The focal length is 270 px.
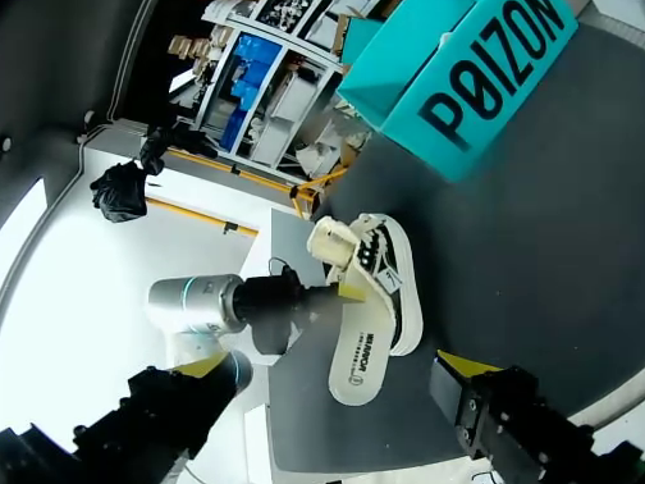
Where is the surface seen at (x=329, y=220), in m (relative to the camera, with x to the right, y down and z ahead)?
(0.010, -0.031, 0.395)

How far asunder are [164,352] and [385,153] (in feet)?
5.391

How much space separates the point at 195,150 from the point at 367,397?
7.444ft

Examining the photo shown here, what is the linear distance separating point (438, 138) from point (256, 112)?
7.467 feet

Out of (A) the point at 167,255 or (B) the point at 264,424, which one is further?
(A) the point at 167,255

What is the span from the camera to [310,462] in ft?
1.498

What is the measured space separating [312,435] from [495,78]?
73.1 cm

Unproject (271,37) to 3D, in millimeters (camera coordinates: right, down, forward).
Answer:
(-401, -1561, 1589)

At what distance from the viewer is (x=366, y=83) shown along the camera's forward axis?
500 mm

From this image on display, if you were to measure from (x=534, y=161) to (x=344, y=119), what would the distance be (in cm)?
182.9

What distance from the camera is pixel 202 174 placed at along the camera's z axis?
85.28 inches

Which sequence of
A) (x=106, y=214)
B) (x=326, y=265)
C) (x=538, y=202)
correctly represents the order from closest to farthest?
(x=538, y=202)
(x=326, y=265)
(x=106, y=214)

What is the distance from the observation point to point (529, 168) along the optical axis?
0.839 ft

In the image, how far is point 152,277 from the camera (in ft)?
5.290

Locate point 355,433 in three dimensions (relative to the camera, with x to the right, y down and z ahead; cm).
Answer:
(5.4, 33.3, 38.2)

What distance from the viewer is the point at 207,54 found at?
5.791ft

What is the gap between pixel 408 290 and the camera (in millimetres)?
355

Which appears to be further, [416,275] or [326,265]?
[326,265]

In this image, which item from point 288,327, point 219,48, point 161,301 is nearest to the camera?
point 288,327

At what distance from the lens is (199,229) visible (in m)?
2.013

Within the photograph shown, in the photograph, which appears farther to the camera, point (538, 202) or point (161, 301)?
point (161, 301)

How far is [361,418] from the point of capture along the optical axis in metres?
0.384

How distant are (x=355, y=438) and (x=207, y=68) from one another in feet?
8.721
